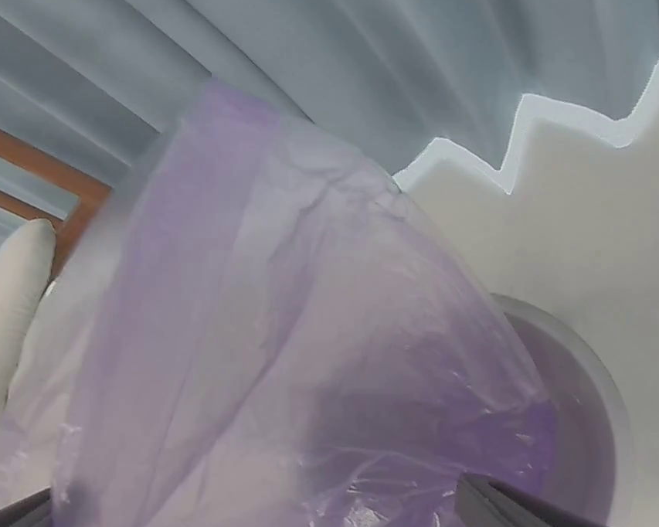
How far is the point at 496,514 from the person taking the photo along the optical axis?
0.258 ft

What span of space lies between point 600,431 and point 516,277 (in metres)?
0.314

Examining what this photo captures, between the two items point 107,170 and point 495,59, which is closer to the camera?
point 495,59

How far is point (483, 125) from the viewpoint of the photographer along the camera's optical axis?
0.491 metres

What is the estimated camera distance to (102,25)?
42.2 centimetres

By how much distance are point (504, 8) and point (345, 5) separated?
0.185m

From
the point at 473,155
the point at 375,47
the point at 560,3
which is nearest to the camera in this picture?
the point at 560,3

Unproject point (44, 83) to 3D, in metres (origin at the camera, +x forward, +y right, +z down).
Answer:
(0.541, -0.468, -0.312)

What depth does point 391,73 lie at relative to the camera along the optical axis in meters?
0.507

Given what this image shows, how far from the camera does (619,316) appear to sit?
394 mm

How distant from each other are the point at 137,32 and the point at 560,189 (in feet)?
1.918

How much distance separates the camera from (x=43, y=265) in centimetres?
35.9

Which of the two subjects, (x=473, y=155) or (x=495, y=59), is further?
(x=473, y=155)

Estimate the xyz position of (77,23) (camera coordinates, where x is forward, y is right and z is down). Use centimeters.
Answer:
(40.8, -31.1, -31.4)

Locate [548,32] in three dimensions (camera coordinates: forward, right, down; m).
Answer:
(0.417, 0.266, -0.275)

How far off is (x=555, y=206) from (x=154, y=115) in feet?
1.870

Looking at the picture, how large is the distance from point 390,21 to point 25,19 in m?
0.453

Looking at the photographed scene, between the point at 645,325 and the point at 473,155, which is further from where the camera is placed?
the point at 473,155

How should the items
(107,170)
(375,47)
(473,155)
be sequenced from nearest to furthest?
(375,47) < (473,155) < (107,170)

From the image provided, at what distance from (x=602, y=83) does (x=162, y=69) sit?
1.890 feet

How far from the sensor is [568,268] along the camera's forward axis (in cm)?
44.9

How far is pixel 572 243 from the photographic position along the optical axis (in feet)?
1.500

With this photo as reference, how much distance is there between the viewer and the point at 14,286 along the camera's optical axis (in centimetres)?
33.4
